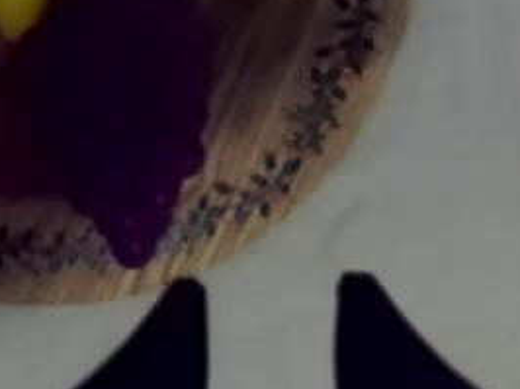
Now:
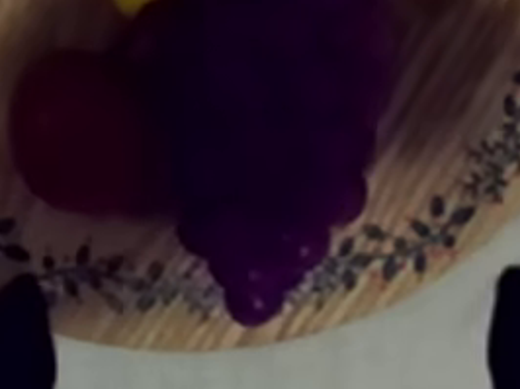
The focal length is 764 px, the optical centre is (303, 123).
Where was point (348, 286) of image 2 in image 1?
[210, 233]
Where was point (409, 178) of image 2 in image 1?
[244, 142]
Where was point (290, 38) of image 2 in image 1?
[126, 39]
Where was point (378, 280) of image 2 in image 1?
[232, 226]
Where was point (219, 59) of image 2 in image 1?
[80, 62]
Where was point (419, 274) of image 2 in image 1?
[265, 218]
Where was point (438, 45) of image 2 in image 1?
[253, 36]
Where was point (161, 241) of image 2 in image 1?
[60, 214]
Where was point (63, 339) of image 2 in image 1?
out of view
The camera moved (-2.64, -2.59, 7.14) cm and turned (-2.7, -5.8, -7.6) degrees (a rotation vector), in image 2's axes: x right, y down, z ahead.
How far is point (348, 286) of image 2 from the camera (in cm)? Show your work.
Match in image 1: (210, 233)
Lens distortion: small
Without the rotation = (210, 233) rotated by (2.7, 5.8, 7.6) degrees = (277, 188)
Disparity in y = 188 - 286 = -98 px
Pixels from centre = 188 - 123 = 65 px
Depth = (focal length * move down - pixels from centre * move ahead) / disparity = (764 * (-2.59) - 65 * 7.14) / (-98) = (-1978.76 - 464.1) / (-98) = -2442.86 / (-98) = 24.9 cm
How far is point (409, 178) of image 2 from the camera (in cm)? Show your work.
Match in image 1: (244, 142)
Lens distortion: small
Without the rotation = (244, 142) rotated by (2.7, 5.8, 7.6) degrees = (322, 103)
Disparity in x = 322 - 409 = -87 px
Pixels from centre = 322 - 303 = 19 px
Depth = (focal length * move right - pixels from centre * move ahead) / disparity = (764 * (-2.64) - 19 * 7.14) / (-87) = (-2016.96 - 135.66) / (-87) = -2152.62 / (-87) = 24.7 cm
